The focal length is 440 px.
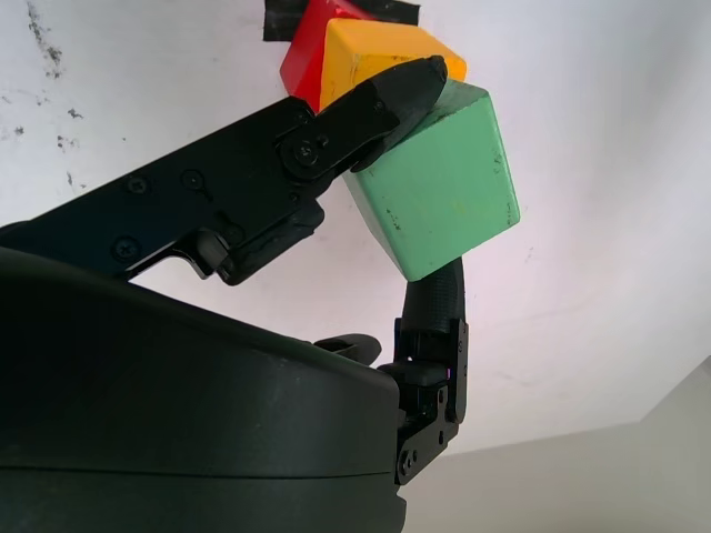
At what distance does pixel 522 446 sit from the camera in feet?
2.319

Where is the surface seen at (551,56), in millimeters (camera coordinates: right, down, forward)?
(120, -137, 279)

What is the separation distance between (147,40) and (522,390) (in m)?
0.558

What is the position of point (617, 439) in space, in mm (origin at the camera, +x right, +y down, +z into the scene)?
(427, 290, 732)

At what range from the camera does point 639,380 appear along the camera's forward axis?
0.665 m

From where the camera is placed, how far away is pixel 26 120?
0.227 metres

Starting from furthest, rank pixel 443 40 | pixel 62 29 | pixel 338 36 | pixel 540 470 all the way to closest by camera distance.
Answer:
pixel 540 470
pixel 443 40
pixel 62 29
pixel 338 36

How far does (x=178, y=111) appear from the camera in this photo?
24.4cm

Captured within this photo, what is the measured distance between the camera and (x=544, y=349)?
1.724 ft

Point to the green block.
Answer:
[439, 183]

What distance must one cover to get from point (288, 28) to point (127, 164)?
122 mm

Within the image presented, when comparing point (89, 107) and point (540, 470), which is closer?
point (89, 107)

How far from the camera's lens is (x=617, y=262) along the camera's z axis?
17.50 inches

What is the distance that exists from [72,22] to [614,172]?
15.06 inches

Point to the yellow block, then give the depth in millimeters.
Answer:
(372, 57), 156 millimeters

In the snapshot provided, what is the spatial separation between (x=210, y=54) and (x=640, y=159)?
33.8cm

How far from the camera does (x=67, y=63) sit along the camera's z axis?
215 millimetres

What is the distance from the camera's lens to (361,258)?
354 mm

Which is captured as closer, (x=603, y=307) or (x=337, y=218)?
(x=337, y=218)
